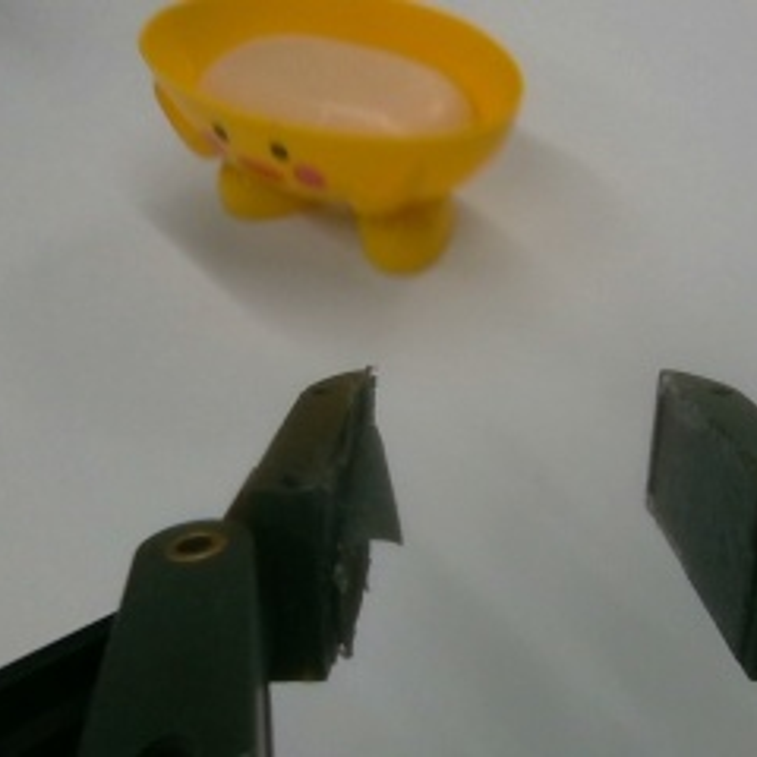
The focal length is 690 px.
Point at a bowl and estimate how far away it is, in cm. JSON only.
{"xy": [335, 96], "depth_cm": 23.3}
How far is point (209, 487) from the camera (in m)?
0.18
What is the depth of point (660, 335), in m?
0.21
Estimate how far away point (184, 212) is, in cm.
24.7
